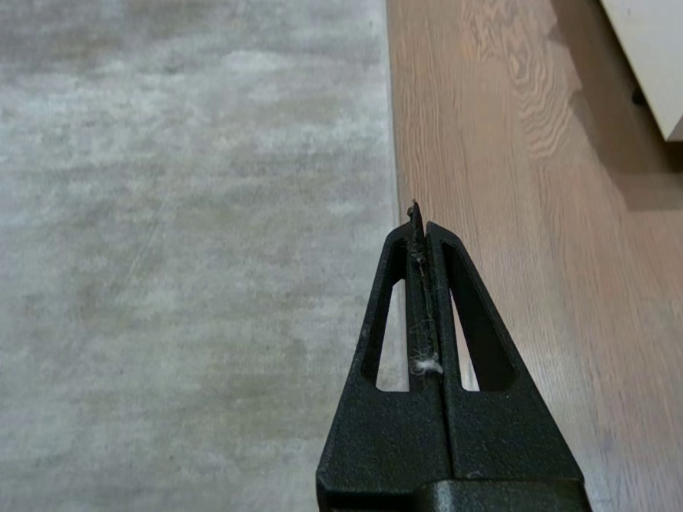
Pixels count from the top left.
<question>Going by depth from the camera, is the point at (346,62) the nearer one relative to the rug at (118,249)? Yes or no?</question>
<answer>no</answer>
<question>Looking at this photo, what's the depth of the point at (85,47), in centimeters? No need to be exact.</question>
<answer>Around 122 centimeters.</answer>
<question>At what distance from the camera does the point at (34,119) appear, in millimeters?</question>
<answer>Estimated at 1103 millimeters.</answer>
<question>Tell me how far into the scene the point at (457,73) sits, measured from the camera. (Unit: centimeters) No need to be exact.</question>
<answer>The camera is 110 centimeters from the point at (457,73).</answer>
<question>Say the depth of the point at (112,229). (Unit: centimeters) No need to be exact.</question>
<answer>Around 94 centimeters.</answer>
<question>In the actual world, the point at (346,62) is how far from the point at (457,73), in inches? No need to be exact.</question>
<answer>10 inches</answer>
